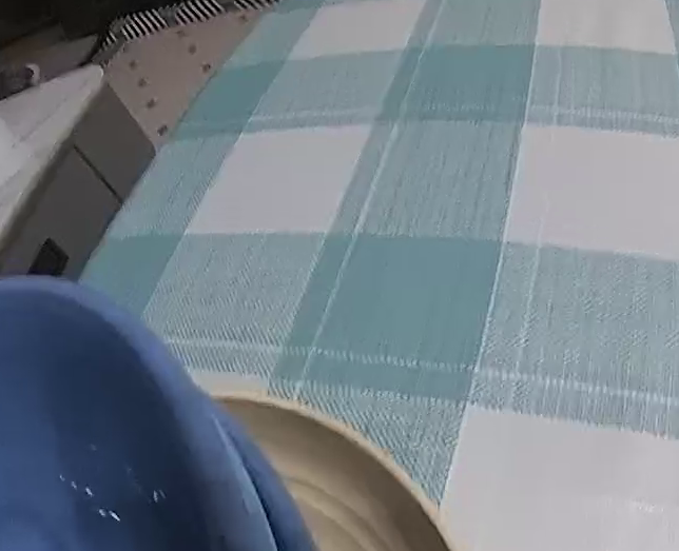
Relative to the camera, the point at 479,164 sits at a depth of 274mm.
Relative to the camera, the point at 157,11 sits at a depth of 1833mm.
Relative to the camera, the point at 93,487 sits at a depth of 126mm.
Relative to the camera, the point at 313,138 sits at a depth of 323mm.
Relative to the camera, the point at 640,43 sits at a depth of 308mm.
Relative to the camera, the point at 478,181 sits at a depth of 268mm.
